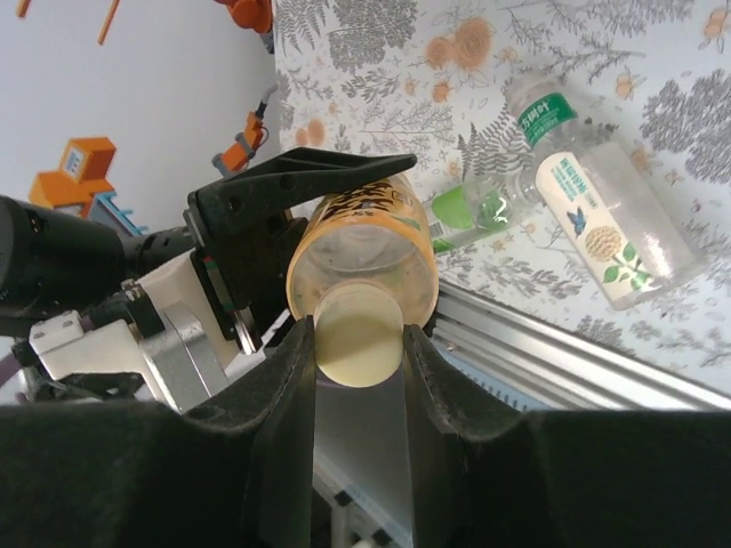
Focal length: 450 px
<question>Side offset from my fingertips to the pale yellow cap at (359,354) in m? Answer in JSON. Positive means right.</question>
<answer>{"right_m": -0.001}</answer>
<question>the depth at the pale yellow cap at (359,354) in m? Answer in JSON.</question>
<answer>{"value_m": 0.147}</answer>
